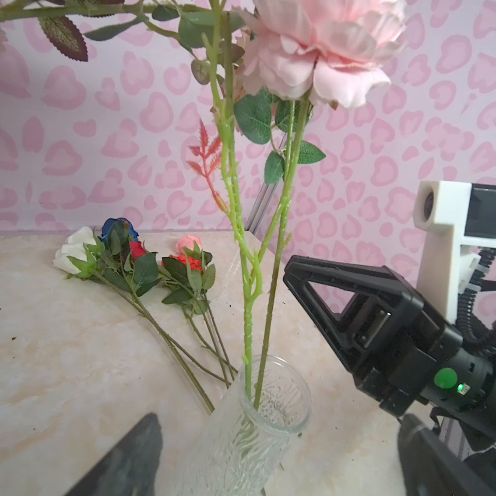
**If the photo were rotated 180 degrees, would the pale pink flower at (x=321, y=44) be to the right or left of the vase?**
left

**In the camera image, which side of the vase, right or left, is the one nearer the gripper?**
right

